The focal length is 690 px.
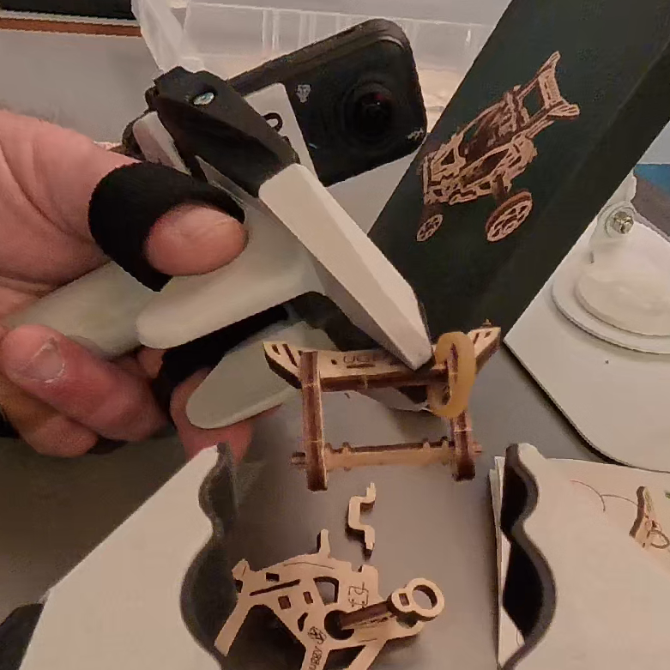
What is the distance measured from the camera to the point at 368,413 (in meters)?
0.290

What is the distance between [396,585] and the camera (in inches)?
8.44

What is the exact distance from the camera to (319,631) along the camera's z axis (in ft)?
0.606

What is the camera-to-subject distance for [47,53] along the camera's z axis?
627 millimetres

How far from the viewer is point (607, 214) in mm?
426

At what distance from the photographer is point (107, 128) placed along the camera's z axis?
51.4cm

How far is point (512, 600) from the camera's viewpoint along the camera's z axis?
0.102 meters

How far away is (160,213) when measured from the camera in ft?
0.618
